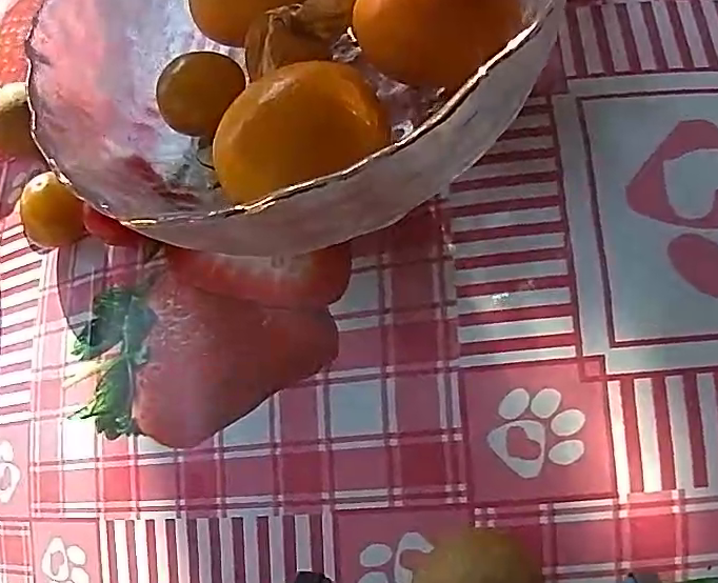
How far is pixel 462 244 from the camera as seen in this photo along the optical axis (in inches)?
5.51

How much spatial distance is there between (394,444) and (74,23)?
5.22 inches

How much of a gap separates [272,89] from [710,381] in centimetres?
10.5

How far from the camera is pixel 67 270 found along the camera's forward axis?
180 millimetres

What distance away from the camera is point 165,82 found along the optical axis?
15.5 centimetres

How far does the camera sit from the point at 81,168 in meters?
0.133

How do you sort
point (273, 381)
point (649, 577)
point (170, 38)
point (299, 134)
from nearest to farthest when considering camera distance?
point (649, 577) < point (299, 134) < point (273, 381) < point (170, 38)

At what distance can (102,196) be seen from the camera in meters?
0.126

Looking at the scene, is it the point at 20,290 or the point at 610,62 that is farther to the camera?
the point at 20,290

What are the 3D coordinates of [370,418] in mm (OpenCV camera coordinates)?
(2, 27, 135)

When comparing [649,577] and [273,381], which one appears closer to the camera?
[649,577]

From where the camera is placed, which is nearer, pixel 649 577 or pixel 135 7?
pixel 649 577

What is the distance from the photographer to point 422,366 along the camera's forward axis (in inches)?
5.30

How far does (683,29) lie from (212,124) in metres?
0.119

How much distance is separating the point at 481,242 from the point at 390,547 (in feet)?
0.222

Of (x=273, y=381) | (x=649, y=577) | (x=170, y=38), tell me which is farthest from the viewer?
(x=170, y=38)

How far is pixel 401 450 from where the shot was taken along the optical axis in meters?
0.131

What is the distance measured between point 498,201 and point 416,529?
0.073 metres

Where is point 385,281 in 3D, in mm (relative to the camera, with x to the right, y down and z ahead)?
(6, -2, 143)

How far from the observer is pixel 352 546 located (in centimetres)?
12.8

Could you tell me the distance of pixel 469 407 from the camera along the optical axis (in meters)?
0.129

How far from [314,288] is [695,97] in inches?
3.92

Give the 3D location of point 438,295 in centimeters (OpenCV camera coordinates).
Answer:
(1.7, 0.1, 13.8)
